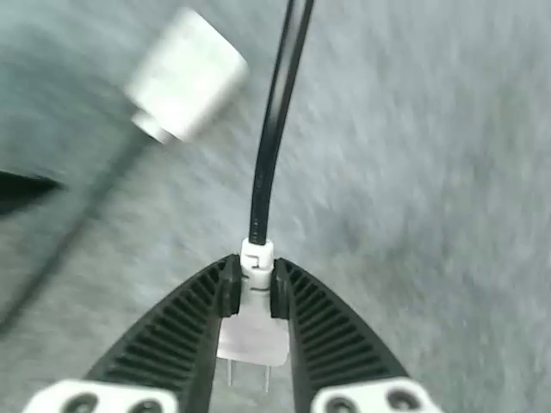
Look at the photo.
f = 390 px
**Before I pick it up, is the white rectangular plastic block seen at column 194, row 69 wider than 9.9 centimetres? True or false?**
false

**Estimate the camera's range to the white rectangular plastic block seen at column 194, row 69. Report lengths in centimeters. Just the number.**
20

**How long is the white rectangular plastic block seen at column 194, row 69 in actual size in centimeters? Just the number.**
6

